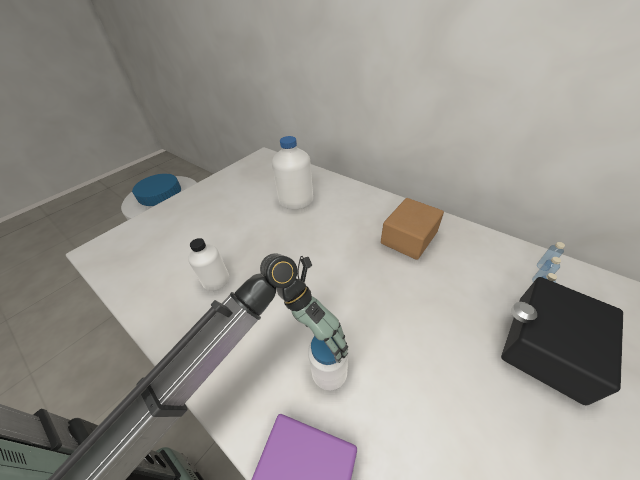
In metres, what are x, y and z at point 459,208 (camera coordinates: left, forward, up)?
(-0.792, 1.560, 0.179)

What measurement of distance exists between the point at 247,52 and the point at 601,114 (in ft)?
6.331

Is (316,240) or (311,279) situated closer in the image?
(311,279)

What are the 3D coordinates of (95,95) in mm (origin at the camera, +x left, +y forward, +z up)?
(2502, 3063, 1611)

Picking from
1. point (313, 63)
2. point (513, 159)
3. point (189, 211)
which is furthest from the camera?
point (313, 63)

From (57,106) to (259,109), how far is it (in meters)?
2.416

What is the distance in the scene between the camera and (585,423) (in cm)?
72.9

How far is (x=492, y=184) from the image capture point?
1.373 m

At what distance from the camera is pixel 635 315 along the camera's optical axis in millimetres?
935

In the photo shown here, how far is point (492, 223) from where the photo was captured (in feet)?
4.888

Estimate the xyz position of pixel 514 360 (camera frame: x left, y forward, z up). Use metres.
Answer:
(-0.577, 0.815, -0.357)

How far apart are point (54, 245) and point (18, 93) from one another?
1518mm

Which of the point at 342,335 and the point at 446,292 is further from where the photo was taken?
the point at 446,292

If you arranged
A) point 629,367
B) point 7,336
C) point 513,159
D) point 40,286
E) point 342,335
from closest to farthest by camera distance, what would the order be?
point 342,335, point 629,367, point 513,159, point 7,336, point 40,286

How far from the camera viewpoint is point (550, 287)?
2.852 feet

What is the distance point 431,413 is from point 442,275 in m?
0.508

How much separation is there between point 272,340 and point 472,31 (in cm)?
140.4

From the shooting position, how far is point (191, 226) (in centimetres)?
139.3

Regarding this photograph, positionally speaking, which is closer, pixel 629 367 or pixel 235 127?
pixel 629 367

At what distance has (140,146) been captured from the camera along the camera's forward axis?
3620mm

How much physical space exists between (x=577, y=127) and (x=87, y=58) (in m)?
4.169

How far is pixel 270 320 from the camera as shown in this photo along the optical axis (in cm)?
99.4

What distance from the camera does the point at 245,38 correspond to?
1810 millimetres
